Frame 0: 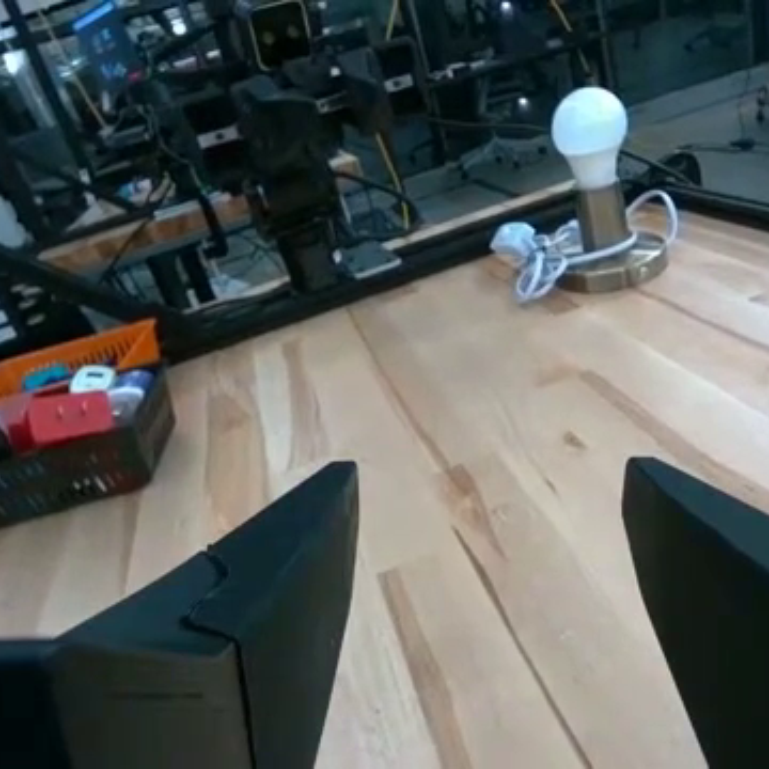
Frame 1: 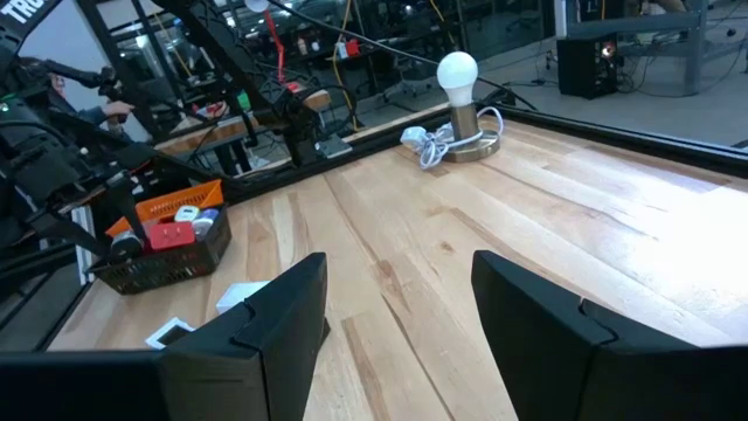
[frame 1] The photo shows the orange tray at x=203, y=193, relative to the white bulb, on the left.
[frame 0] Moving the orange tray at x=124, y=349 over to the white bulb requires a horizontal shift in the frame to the right.
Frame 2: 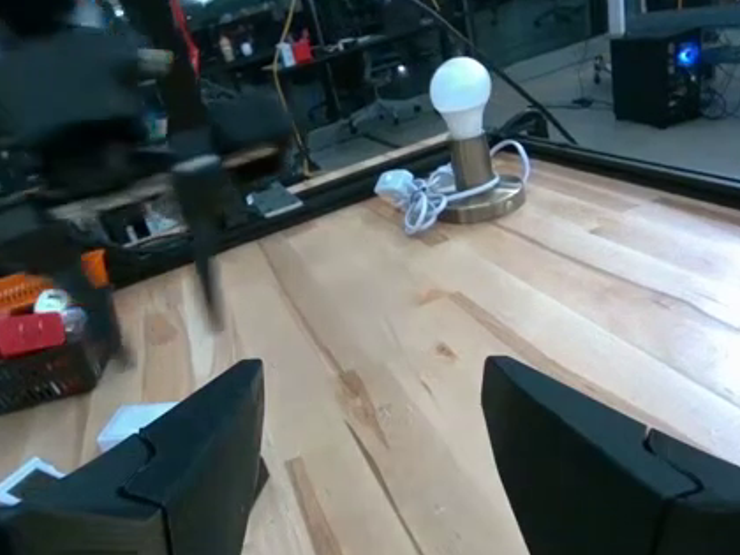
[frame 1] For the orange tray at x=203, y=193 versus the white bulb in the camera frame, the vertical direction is down.
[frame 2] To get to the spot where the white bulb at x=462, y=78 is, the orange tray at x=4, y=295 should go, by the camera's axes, 19.2 inches to the right, 8.6 inches up and 2.0 inches back.
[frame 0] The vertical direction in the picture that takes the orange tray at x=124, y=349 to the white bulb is up.
